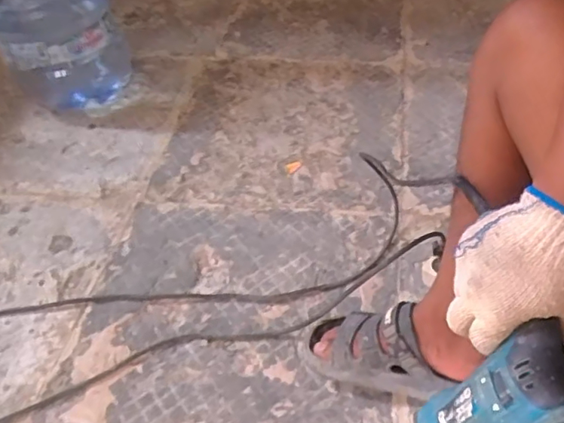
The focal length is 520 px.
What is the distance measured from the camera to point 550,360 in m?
0.39

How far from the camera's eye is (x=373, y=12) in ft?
4.92

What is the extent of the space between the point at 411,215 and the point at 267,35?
0.73 m

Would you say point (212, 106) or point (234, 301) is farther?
point (212, 106)

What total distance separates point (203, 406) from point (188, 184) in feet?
1.45

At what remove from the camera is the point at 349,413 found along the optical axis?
2.459ft

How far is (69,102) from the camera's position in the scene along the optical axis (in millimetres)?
1254

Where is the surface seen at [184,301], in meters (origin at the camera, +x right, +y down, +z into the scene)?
(-0.149, 0.138, 0.896)

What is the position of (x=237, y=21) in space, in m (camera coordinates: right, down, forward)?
(-0.125, -0.552, 1.502)

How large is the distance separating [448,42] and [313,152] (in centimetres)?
56.4

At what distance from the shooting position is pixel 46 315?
928mm

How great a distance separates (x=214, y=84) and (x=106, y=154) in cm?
30.7

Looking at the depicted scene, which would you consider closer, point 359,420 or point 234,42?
point 359,420

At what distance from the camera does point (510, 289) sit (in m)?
0.40

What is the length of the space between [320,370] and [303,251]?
0.768 feet

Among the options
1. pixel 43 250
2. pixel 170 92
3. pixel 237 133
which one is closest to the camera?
pixel 43 250

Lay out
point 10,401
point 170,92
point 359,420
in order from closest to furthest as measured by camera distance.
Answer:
point 359,420
point 10,401
point 170,92

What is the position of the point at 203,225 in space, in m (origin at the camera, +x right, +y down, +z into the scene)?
(-0.136, 0.020, 1.001)

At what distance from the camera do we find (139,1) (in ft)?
5.32

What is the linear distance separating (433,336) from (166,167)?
0.67 m

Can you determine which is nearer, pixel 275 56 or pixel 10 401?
pixel 10 401

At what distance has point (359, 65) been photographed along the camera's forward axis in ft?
4.25

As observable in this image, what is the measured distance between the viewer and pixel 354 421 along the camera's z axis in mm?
742
